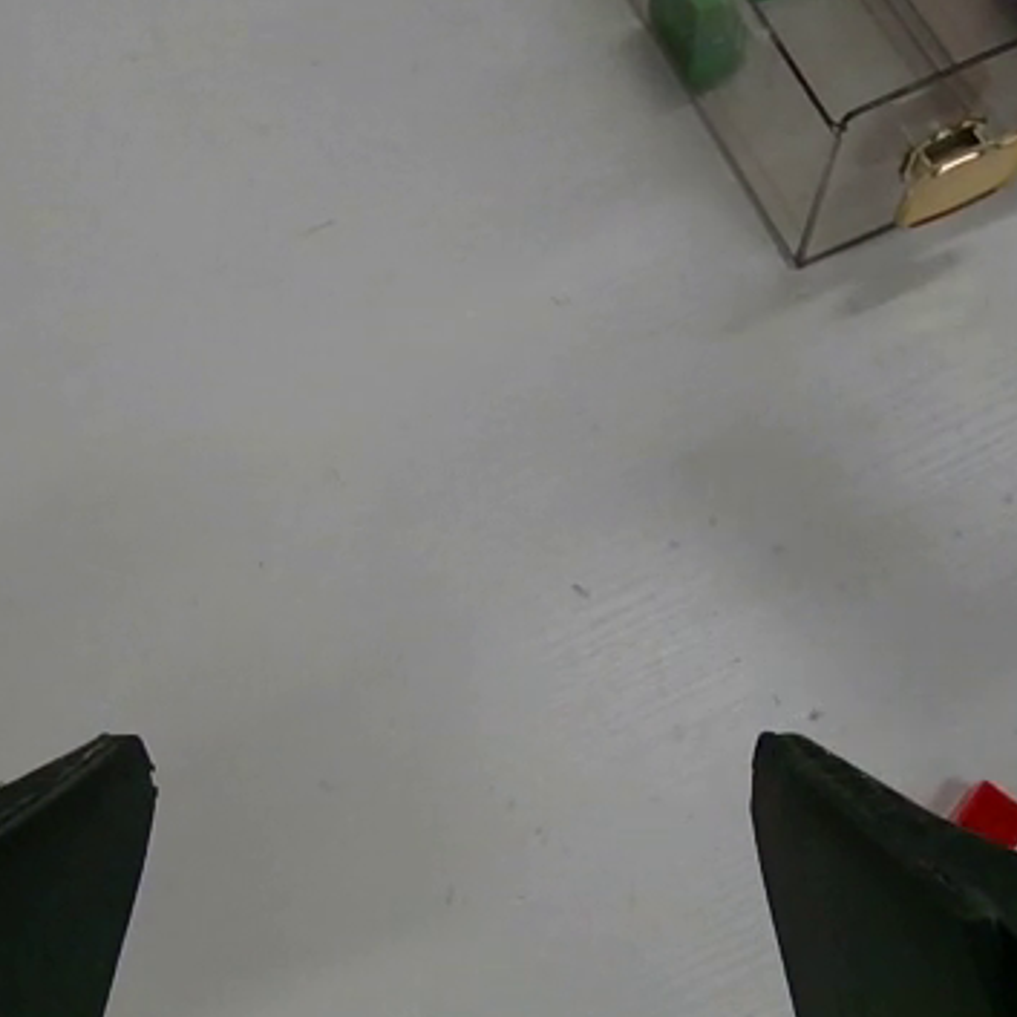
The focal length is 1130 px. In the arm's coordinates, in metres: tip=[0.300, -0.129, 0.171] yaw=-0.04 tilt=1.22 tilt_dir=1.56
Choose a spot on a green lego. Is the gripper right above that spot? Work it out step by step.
Green lego: pixel (698, 27)
Where the gripper would land: (513, 889)
Error right in the picture ≈ 0.063 m
Error up in the picture ≈ 0.250 m
Picture right, in the arm's axes = (cos(yaw), sin(yaw)) = (cos(-0.04), sin(-0.04)) = (0.999, -0.040)
Picture up, in the arm's axes = (-sin(yaw), cos(yaw)) = (0.040, 0.999)
Move = error right × picture right + error up × picture up = 0.063 × (0.999, -0.040) + 0.250 × (0.040, 0.999) = (0.073, 0.247) m
New position = tip + move = (0.300, -0.129) + (0.073, 0.247) = (0.373, 0.118) m
Length of the move = √(0.073² + 0.247²) = 0.258 m
Lined up (within 0.02 m)? 0.258 ≥ 0.02, so no
